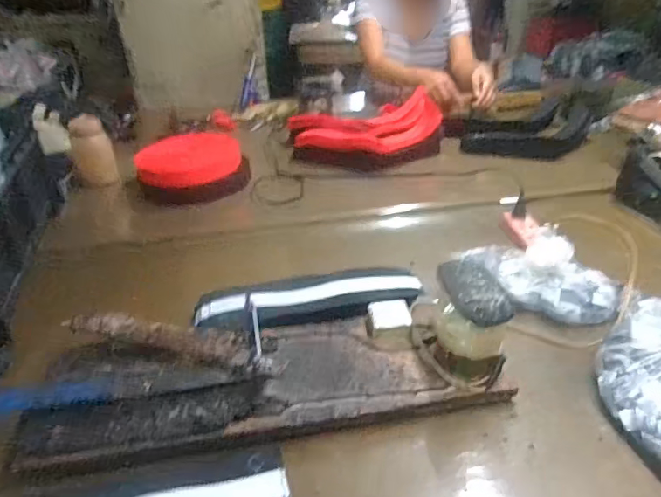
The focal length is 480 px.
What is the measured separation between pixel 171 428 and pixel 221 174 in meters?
0.71

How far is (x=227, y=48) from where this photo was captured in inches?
64.37

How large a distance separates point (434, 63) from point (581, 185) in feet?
2.93

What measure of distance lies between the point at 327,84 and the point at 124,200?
2.133ft

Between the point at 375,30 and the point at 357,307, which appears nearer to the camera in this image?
the point at 357,307

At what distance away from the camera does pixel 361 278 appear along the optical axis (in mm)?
688

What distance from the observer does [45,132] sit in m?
1.35

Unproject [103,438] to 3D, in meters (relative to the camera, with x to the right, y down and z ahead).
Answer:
(-0.222, 0.186, 0.477)

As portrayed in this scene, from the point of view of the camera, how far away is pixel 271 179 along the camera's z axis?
105.1 cm

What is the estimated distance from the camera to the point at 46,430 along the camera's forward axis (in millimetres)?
486

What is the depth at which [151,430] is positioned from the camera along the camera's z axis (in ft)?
1.60

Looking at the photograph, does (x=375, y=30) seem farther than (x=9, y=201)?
Yes

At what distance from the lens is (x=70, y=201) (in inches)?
41.26

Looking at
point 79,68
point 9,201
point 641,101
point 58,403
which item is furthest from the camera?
point 79,68

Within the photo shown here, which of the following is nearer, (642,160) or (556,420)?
(556,420)

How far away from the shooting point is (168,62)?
5.351 ft

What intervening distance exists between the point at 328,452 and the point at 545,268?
1.287 ft

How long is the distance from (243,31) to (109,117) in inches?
20.37

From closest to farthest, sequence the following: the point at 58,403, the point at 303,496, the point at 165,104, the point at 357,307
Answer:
the point at 303,496 < the point at 58,403 < the point at 357,307 < the point at 165,104

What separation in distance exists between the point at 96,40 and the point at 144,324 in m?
1.75

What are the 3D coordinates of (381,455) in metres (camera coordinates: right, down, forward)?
(0.051, 0.209, 0.482)

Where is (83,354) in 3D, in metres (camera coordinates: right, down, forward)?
(-0.290, 0.125, 0.578)

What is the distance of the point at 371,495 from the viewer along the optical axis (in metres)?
0.45
